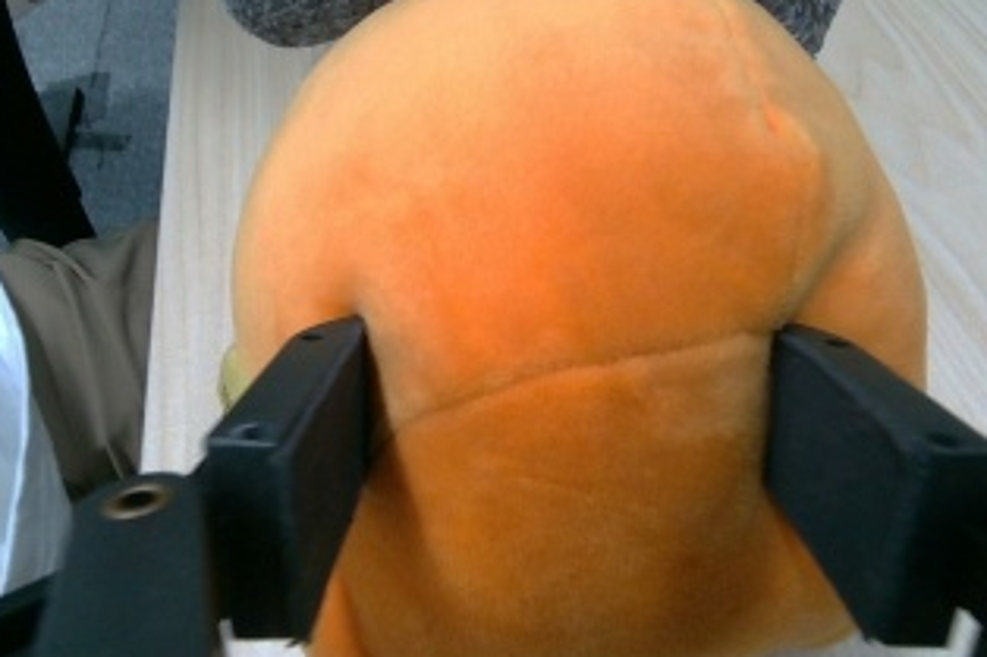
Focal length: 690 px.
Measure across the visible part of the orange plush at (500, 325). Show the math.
Real size ≈ 9.8 cm
Opposite edges: (237, 325), (922, 325)
Size in the image = 922 - 237 = 685 px
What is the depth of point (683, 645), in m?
0.09
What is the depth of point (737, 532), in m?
0.09
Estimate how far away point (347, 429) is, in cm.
8.0
